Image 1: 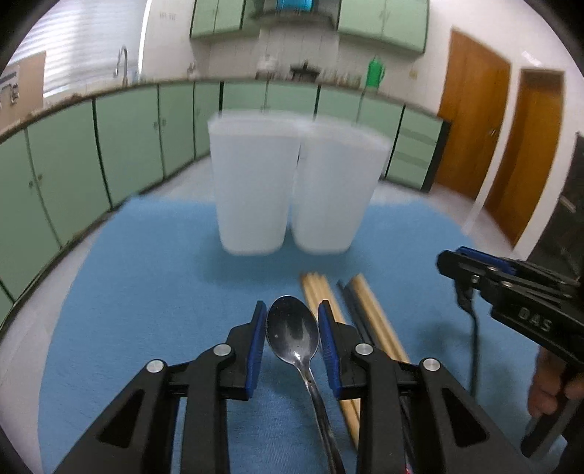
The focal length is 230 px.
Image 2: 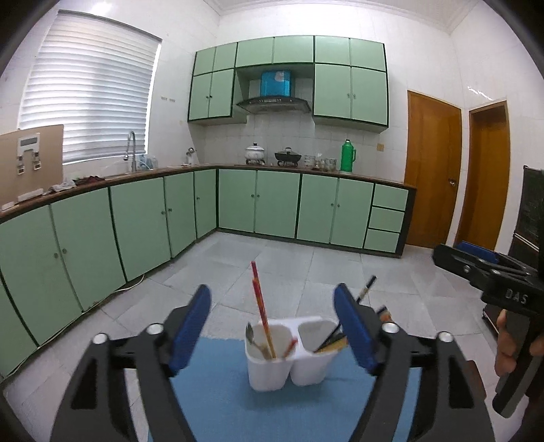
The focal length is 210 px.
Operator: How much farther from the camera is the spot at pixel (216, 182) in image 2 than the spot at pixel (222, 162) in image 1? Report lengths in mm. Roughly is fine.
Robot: 2075
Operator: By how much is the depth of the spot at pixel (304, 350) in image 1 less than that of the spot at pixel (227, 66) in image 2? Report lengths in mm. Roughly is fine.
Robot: 1731
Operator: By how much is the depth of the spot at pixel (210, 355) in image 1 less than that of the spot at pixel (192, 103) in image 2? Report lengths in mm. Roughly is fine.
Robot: 2042
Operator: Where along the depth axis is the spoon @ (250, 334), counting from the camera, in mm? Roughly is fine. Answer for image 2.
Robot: 277
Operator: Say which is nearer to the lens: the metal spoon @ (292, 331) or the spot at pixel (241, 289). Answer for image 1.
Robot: metal spoon @ (292, 331)
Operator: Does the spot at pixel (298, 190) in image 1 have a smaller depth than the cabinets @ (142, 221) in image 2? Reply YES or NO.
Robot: YES
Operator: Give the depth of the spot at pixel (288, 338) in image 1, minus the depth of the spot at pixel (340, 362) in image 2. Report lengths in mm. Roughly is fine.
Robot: -234
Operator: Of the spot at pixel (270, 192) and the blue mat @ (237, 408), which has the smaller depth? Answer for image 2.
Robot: blue mat @ (237, 408)
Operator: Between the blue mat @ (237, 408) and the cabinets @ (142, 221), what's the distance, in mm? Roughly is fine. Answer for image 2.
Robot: 1390
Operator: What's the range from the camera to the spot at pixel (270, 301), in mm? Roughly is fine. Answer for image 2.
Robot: 1289
